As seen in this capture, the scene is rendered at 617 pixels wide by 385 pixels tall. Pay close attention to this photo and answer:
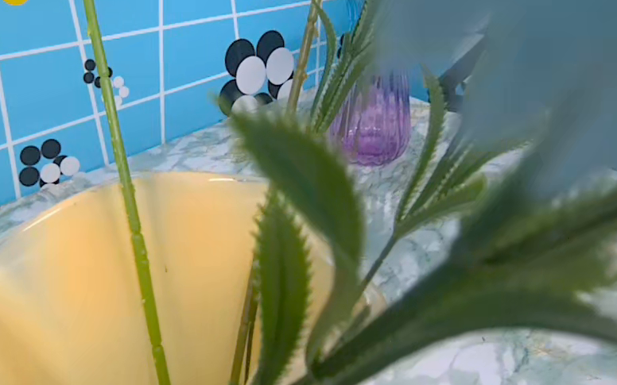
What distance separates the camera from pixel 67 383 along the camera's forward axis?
0.208 meters

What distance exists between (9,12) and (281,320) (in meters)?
0.623

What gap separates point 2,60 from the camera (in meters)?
0.578

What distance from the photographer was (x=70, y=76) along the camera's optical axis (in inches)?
25.22

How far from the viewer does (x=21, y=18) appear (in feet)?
1.891

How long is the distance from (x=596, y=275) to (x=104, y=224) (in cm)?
18.9

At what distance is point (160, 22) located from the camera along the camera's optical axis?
2.288 feet

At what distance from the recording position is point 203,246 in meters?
0.229

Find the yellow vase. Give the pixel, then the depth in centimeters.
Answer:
[36, 310], 19.7 centimeters

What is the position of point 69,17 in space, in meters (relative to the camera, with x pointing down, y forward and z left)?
(-0.202, 0.614, 0.292)

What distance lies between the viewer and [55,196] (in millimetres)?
650

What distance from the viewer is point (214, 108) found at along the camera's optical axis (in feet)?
2.666

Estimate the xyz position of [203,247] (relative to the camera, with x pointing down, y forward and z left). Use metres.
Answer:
(0.022, 0.228, 0.046)
